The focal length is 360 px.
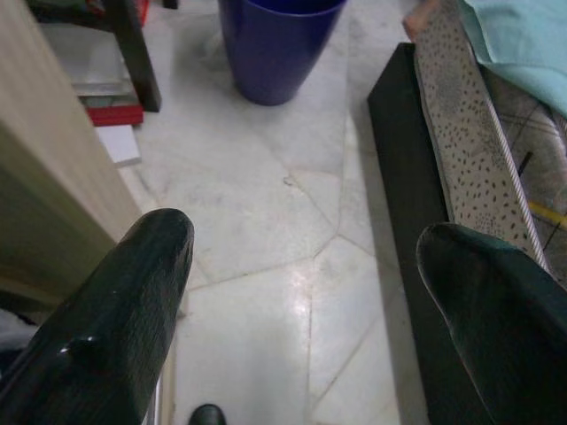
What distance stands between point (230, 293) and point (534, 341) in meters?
0.70

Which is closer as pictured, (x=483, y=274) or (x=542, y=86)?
(x=483, y=274)

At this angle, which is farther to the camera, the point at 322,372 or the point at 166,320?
the point at 322,372

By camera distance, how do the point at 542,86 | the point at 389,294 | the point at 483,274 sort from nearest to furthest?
the point at 483,274 → the point at 542,86 → the point at 389,294

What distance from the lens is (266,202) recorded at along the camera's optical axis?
2.698ft

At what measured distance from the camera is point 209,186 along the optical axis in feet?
2.68

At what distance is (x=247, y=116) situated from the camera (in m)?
0.91

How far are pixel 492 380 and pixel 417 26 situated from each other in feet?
4.05

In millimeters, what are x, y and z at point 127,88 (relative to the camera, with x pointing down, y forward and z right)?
(-290, 818, -359)

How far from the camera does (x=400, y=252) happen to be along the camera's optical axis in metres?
0.80

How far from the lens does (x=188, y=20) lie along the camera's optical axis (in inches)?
38.80

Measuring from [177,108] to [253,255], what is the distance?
0.42 m

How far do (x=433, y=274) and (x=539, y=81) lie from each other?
0.49 meters

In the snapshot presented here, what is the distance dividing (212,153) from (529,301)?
833 millimetres

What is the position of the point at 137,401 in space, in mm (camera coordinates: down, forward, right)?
(36, 68, -28)

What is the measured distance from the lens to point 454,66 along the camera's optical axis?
594 mm

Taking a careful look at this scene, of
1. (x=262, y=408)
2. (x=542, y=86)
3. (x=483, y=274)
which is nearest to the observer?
(x=483, y=274)

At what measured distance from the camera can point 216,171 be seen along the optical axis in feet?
2.74

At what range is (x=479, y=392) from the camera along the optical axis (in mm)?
75

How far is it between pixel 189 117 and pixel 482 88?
2.084 ft

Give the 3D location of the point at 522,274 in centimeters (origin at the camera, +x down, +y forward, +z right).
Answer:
(1.1, 6.8, 4.5)

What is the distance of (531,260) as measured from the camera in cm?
7.2

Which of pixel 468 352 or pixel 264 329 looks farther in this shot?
pixel 264 329
